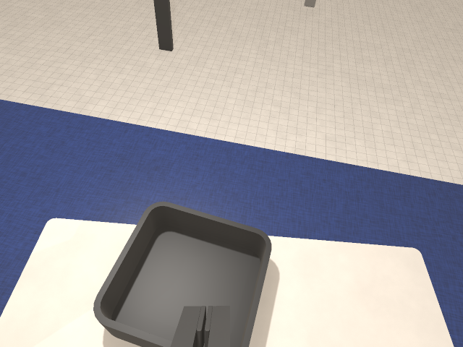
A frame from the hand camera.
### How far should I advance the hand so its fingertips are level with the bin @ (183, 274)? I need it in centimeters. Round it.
31 cm

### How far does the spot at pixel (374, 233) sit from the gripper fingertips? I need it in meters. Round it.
0.45 m

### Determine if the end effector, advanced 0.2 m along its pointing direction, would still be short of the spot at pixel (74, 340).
yes

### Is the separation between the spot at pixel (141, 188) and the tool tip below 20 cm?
no

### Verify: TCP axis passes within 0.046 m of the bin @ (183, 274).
no

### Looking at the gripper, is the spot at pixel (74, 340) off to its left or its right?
left

